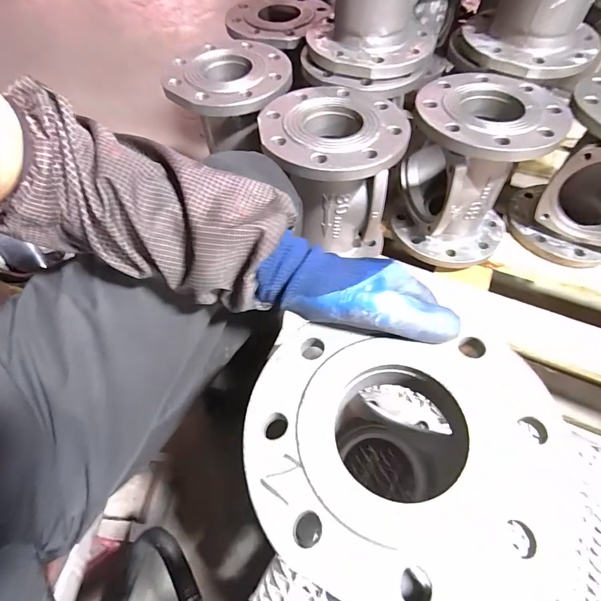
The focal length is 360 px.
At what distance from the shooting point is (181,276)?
0.275m

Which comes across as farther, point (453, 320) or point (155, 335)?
point (155, 335)

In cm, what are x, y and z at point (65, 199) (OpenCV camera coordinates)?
(-16.5, -7.1, 25.5)

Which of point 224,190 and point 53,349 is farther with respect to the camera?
point 53,349

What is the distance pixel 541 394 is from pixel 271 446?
408mm

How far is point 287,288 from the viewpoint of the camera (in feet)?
0.858

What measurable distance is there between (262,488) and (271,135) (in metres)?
0.400

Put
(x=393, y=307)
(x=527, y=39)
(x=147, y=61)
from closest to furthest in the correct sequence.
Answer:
1. (x=393, y=307)
2. (x=527, y=39)
3. (x=147, y=61)

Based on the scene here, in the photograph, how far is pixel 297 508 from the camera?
0.694ft

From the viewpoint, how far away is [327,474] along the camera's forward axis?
0.714ft

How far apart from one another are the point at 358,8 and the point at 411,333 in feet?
1.599

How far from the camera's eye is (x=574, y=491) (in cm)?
41.5

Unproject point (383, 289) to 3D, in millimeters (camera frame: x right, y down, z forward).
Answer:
(56, -7, 247)

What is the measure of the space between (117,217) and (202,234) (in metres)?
0.069

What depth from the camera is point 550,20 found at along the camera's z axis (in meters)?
0.487

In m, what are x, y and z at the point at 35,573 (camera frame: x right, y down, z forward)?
(-0.216, 0.222, 0.297)

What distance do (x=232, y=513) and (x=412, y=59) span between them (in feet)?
2.413

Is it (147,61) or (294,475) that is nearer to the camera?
(294,475)

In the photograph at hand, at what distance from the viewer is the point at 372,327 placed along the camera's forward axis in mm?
253

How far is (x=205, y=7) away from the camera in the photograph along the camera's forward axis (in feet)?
5.055

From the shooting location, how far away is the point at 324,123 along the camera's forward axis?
503 mm

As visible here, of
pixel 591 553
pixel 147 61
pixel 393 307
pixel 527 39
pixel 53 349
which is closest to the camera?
pixel 393 307

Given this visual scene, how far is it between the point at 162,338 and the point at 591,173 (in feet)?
2.376
